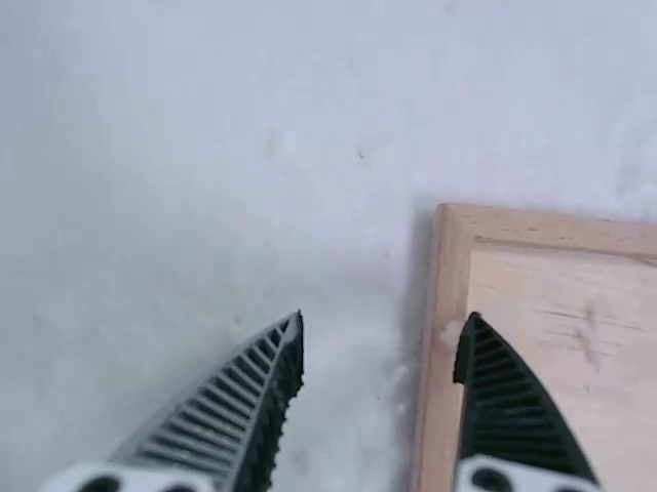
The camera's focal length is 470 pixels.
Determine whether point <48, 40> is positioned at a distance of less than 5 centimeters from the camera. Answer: nope
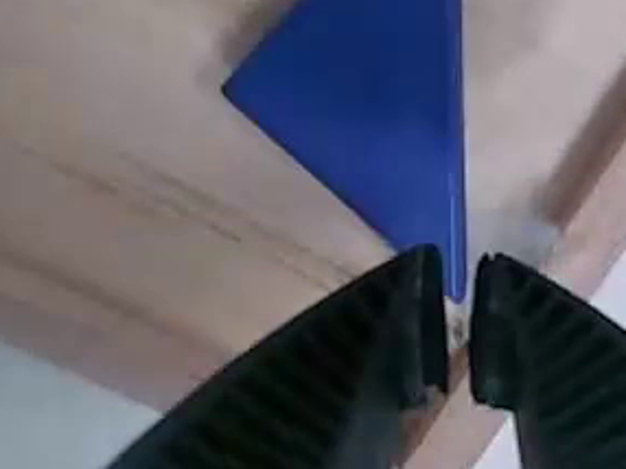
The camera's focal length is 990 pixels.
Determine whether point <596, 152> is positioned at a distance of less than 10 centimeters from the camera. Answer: nope
